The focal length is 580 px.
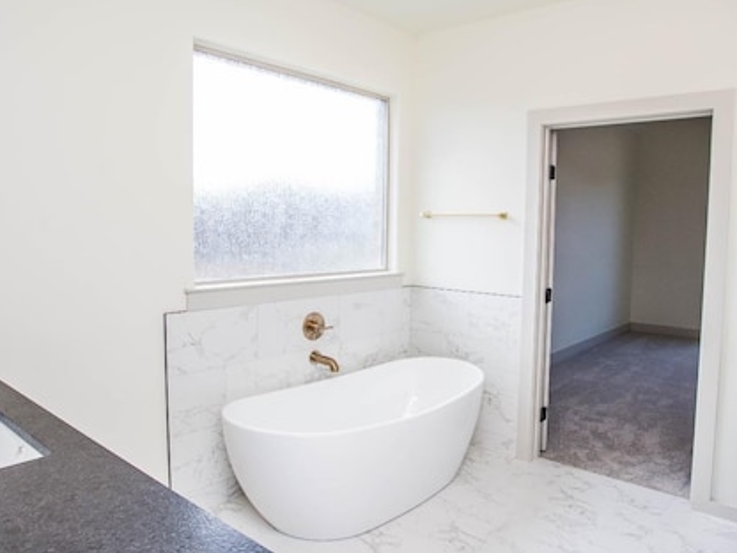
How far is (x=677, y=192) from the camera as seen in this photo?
685 cm

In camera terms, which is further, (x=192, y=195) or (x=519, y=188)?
(x=519, y=188)

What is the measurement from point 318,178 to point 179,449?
1.63m

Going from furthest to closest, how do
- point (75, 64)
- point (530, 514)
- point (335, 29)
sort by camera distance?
point (335, 29)
point (530, 514)
point (75, 64)

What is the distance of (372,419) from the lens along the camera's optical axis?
3.44 m

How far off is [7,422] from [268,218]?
1804 millimetres

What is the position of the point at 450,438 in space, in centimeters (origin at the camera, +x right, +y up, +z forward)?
(42, -82, 293)

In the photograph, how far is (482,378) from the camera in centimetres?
319

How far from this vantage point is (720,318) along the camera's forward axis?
2.66m

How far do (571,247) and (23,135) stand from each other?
15.9 ft

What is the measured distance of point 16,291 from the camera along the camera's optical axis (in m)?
2.27

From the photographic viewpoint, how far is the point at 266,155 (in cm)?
318

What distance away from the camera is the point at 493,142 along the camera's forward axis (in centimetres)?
347

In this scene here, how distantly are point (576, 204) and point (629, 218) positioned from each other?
5.52 ft

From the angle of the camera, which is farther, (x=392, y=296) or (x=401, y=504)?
(x=392, y=296)

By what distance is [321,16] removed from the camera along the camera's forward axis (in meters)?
3.24

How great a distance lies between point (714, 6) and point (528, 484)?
258 cm

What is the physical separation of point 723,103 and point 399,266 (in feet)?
6.80

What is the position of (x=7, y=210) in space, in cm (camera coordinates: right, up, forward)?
(-130, 24, 223)

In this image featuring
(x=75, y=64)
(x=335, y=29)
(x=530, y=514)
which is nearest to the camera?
(x=75, y=64)

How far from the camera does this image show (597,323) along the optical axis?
253 inches

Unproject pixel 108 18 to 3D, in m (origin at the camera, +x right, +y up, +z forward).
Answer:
(-1.04, 1.04, 2.45)

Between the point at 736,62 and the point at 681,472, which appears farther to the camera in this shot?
the point at 681,472
